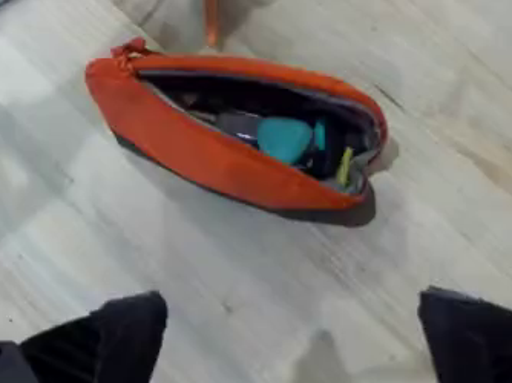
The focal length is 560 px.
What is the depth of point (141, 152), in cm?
47.5
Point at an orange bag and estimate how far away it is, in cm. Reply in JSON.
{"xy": [147, 86], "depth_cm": 38.7}
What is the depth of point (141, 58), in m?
0.387
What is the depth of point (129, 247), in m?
0.473
